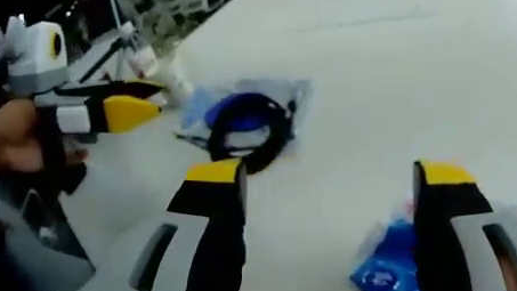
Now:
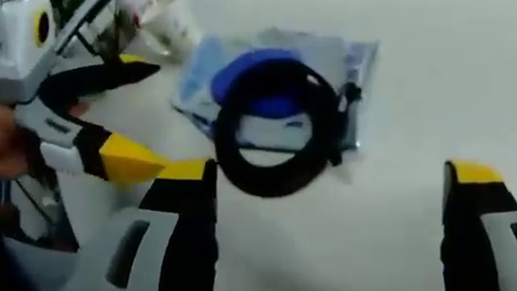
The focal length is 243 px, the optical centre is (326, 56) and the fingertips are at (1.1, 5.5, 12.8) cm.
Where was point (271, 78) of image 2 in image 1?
[244, 107]
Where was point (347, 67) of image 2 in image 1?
[293, 95]
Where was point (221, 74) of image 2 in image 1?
[211, 110]
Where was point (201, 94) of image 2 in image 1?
[197, 124]
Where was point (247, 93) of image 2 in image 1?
[229, 118]
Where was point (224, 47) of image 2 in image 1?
[211, 94]
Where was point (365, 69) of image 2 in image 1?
[303, 93]
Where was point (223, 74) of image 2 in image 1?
[212, 110]
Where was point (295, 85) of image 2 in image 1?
[260, 109]
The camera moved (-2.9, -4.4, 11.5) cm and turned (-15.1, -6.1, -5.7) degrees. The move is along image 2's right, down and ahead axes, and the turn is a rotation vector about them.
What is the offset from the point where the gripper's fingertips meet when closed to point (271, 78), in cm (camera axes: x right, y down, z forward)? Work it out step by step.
Same point in image 1: (244, 107)
Lens distortion: small
Without the rotation = (244, 107) rotated by (15.1, 6.1, 5.7) degrees = (272, 35)
Shift in y = 35 - 78 = -43 px
Pixels from centre = 35 - 56 = -21 px
Depth = (focal length * move down - pixels from centre * move ahead) / shift = (243 * (-4.4) - (-21) * 11.5) / (-43) = (-1069.2 - (-241.5)) / (-43) = -827.7 / (-43) = 19.2 cm
Right of the camera = (x - centre x) * depth / focal length = (271 - 326) * 19.2 / 243 = -4.3 cm
Down from the camera = (y - centre y) * depth / focal length = (78 - 56) * 19.2 / 243 = 1.7 cm
Offset = (right, down, depth) - fingertips = (-4.3, 1.7, 19.2) - (1.1, 5.5, 12.8) = (-5.4, -3.8, 6.4) cm
Between the fingers? no
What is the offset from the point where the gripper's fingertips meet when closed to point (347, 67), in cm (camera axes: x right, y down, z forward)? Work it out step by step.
Same point in image 1: (293, 95)
Lens distortion: small
Without the rotation = (293, 95) rotated by (15.1, 6.1, 5.7) degrees = (319, 28)
Shift in y = 28 - 67 = -39 px
Pixels from centre = 28 - 56 = -28 px
Depth = (focal length * move down - pixels from centre * move ahead) / shift = (243 * (-4.4) - (-28) * 11.5) / (-39) = (-1069.2 - (-322)) / (-39) = -747.2 / (-39) = 19.2 cm
Right of the camera = (x - centre x) * depth / focal length = (347 - 326) * 19.2 / 243 = 1.7 cm
Down from the camera = (y - centre y) * depth / focal length = (67 - 56) * 19.2 / 243 = 0.9 cm
Offset = (right, down, depth) - fingertips = (1.7, 0.9, 19.2) - (1.1, 5.5, 12.8) = (0.6, -4.6, 6.4) cm
Between the fingers? no
